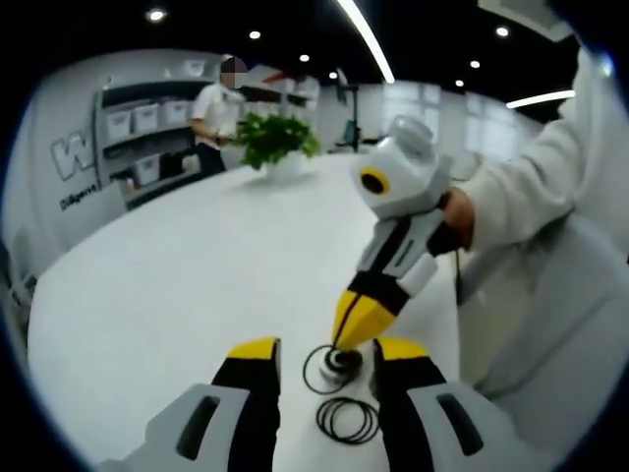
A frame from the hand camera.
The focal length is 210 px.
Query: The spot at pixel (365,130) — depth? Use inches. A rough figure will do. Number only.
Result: 175
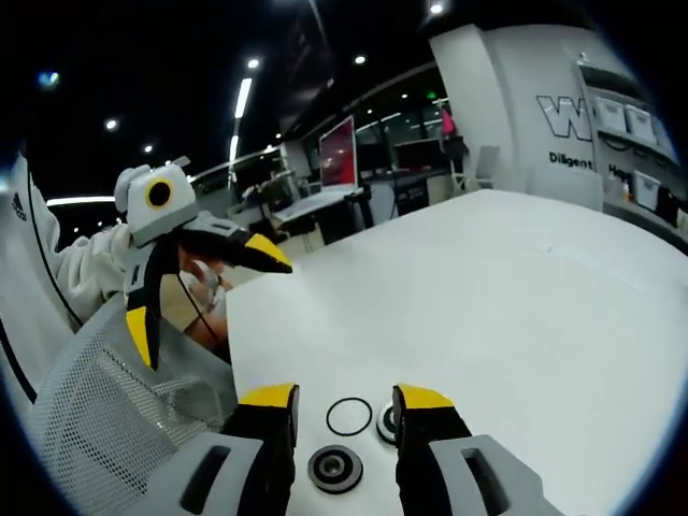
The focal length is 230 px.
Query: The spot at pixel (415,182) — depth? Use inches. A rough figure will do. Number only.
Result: 81
